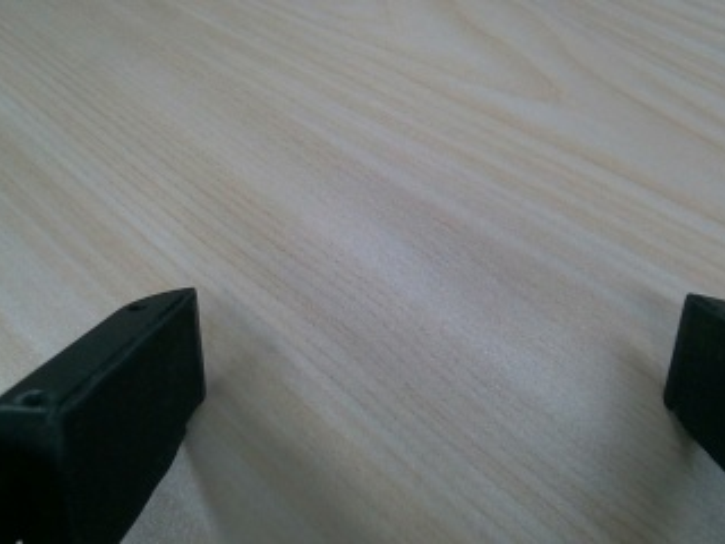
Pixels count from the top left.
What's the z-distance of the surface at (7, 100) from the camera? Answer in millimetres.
141
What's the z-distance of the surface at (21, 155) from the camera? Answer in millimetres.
132
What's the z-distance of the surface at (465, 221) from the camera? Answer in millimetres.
116
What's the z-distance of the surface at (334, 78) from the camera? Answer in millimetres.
140
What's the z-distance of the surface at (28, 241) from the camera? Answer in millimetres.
119
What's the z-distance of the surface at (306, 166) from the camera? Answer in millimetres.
125
